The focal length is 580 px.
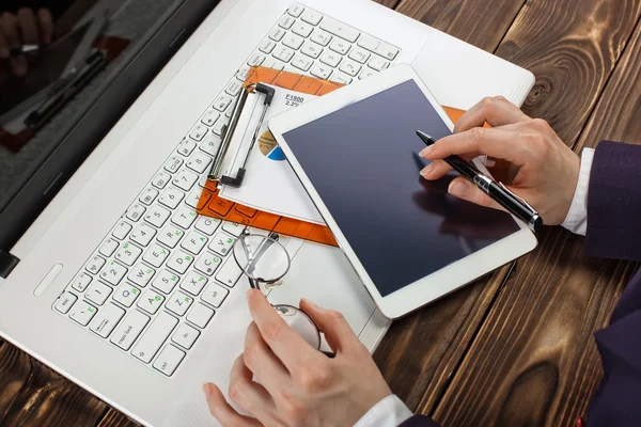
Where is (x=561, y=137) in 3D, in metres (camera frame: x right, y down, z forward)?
(0.30, -0.10, 0.74)

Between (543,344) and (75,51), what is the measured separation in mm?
598

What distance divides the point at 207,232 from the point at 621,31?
63 cm

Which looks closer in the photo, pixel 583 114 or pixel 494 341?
pixel 494 341

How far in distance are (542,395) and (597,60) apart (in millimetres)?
459

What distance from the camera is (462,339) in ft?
2.07

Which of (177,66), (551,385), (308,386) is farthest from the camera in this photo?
(177,66)

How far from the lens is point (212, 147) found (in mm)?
690

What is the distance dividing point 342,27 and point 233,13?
15cm

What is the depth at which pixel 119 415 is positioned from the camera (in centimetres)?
63

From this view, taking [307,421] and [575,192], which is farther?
[575,192]

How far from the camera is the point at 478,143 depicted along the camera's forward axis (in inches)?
24.1

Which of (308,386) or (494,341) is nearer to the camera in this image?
(308,386)

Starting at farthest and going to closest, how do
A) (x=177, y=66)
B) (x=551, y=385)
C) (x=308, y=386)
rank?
(x=177, y=66) > (x=551, y=385) > (x=308, y=386)

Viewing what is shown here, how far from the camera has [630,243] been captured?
0.63 metres

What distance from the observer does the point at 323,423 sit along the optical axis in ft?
1.74

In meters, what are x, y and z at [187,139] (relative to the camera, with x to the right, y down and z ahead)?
(-0.16, -0.09, 0.70)

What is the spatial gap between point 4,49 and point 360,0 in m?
0.44

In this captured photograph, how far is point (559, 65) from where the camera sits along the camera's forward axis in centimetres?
79

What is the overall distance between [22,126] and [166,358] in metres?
0.28

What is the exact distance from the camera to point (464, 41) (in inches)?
31.5

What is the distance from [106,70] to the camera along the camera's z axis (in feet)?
2.25

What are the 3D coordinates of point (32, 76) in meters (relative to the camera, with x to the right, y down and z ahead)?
(-0.29, -0.14, 0.60)
